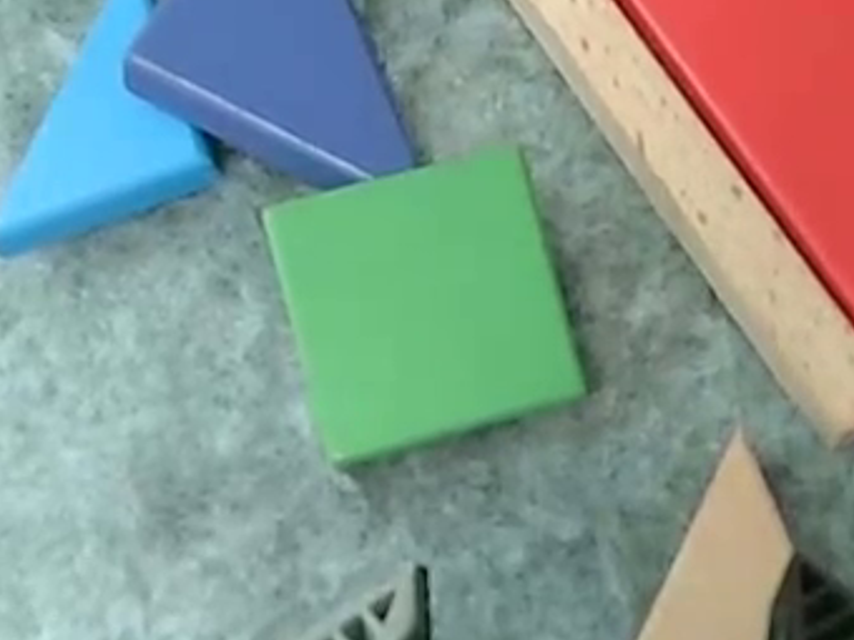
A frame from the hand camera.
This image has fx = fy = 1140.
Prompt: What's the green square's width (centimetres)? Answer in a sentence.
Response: The width across the green square works out to 3.1 cm.

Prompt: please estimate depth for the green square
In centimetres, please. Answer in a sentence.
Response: The camera is separated from the green square by 13.1 cm.

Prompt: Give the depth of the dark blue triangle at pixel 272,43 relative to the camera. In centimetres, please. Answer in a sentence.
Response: From the viewpoint of this photo, the dark blue triangle at pixel 272,43 is 14.5 cm away.

